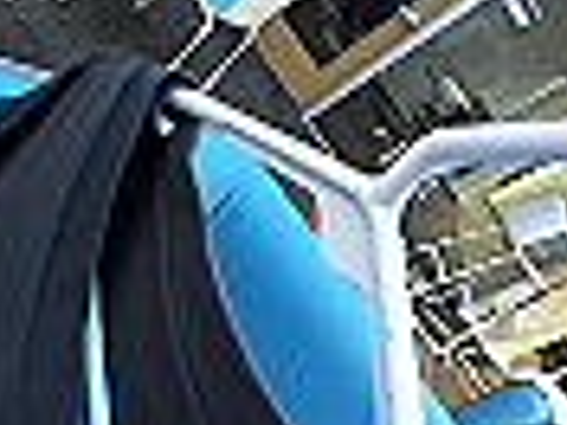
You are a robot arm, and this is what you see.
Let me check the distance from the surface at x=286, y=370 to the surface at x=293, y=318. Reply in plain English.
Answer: Around 84 millimetres, point to point.
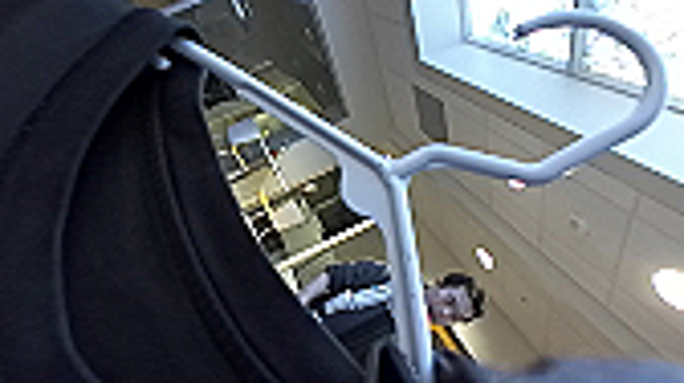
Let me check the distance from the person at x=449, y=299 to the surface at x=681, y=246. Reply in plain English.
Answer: Around 1236 millimetres, point to point.
